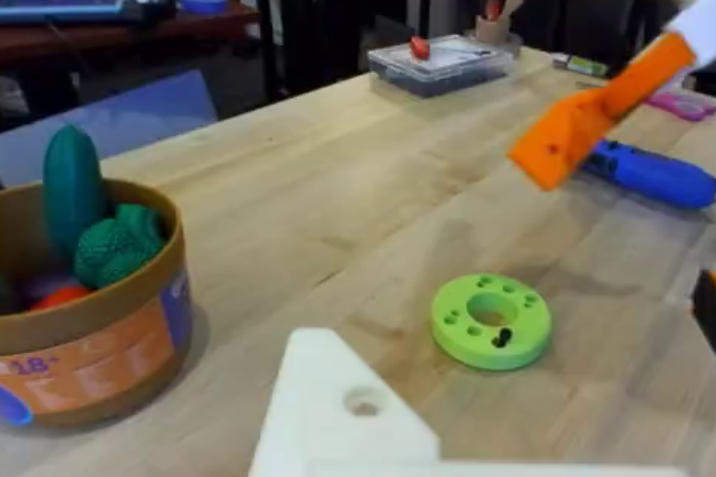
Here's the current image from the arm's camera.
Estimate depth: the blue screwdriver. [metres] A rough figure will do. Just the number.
0.57
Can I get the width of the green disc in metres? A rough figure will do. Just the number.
0.09
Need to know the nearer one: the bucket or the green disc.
bucket
